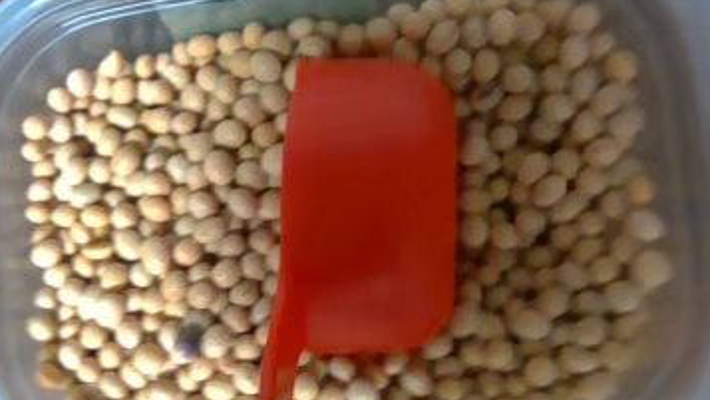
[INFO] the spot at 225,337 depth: 0.14 m
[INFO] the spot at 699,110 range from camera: 0.13 m
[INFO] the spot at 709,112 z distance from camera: 0.13 m
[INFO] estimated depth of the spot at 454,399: 0.14 m
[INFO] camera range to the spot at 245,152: 0.15 m
